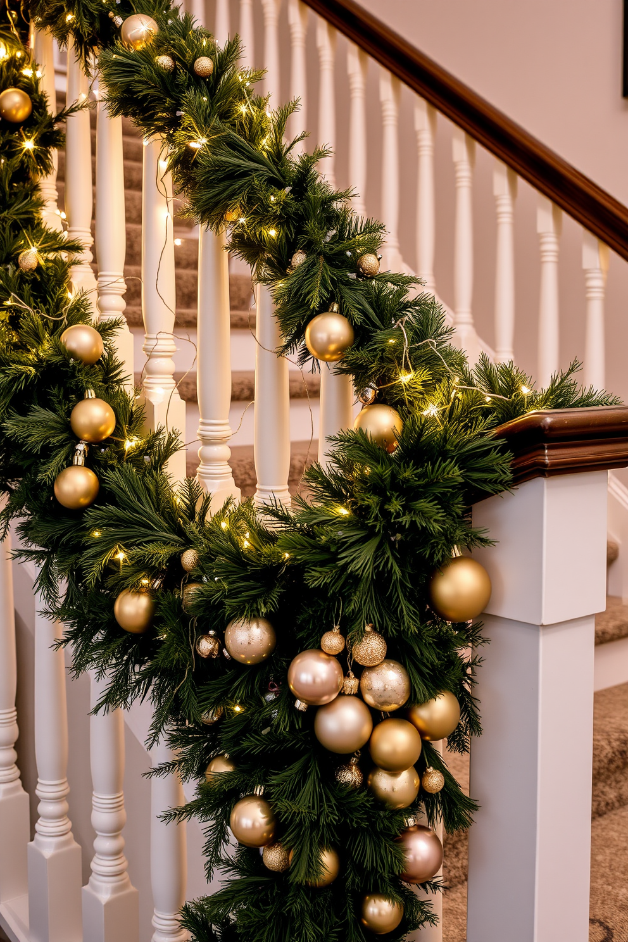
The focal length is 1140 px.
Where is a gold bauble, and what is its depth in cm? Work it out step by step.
Pixel: (459, 589)
Edge pixels: (446, 620), (473, 559)
Span in the image = sqrt((473 - 446)^2 + (620 - 559)^2) = 67 px
True span: about 6.8 cm
Depth = focal length * true span / span in the image = 1140 * 6.8 / 67 = 115.7 cm
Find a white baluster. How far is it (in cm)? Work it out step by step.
Pixel: (159, 299)
Edge pixels: (154, 138), (176, 478)
Span in the image = sqrt((176 - 154)^2 + (478 - 138)^2) = 341 px
True span: about 48.3 cm
Depth = focal length * true span / span in the image = 1140 * 48.3 / 341 = 161.5 cm
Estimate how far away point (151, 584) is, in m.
1.363
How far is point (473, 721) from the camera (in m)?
1.253
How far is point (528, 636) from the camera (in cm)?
120.5
